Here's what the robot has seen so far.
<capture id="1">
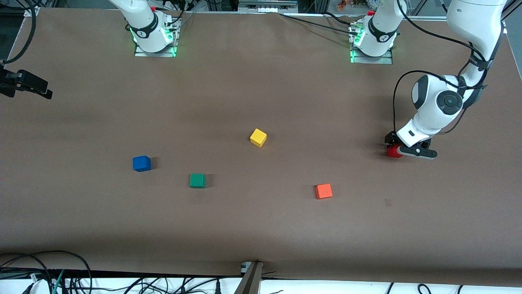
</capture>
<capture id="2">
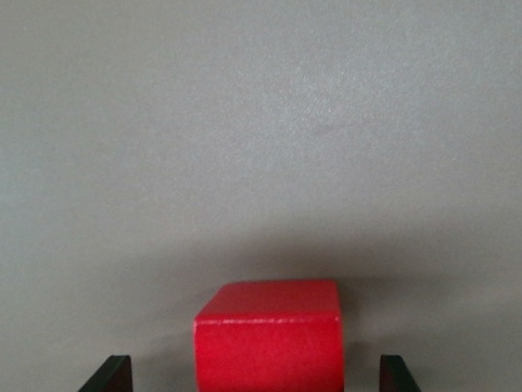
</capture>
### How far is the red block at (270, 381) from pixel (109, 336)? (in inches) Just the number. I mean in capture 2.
3.9

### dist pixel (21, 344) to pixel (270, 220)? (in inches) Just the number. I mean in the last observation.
5.1

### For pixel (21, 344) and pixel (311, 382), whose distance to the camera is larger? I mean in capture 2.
pixel (21, 344)

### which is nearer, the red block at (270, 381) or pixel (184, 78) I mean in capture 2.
red block at (270, 381)

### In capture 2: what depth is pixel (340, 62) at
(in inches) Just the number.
7.0

